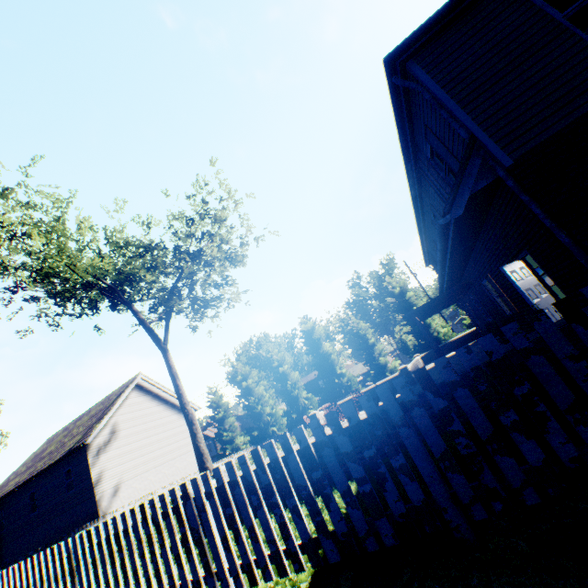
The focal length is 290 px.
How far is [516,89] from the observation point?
5.41 meters

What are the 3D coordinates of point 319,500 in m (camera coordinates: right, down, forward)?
(0.44, 3.56, 5.07)

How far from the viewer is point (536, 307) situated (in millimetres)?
6594

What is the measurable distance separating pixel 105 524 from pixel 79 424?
28380 millimetres

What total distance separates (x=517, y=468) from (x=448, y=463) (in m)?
0.49

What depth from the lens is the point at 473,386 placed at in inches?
200

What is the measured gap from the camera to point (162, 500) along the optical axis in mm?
3848

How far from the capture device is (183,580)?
3.55 m

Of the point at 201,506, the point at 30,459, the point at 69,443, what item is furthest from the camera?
the point at 30,459

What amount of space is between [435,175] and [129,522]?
1075cm

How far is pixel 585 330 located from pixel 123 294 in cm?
2463

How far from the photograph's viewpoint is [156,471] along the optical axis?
76.1ft

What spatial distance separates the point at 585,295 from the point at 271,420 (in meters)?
37.3

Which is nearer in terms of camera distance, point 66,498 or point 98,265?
point 98,265

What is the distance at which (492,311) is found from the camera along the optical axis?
45.4ft

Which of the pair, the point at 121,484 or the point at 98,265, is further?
the point at 121,484

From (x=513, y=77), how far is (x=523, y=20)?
1122mm

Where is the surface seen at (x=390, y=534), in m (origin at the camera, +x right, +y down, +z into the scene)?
(0.87, 2.18, 2.66)

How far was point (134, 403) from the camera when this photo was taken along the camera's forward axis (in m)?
24.8

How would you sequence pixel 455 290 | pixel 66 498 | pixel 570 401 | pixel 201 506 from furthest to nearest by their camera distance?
pixel 66 498 → pixel 455 290 → pixel 201 506 → pixel 570 401

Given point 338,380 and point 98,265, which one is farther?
point 338,380

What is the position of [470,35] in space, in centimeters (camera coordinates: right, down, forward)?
(354, -518, 589)

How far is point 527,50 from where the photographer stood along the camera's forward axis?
213 inches
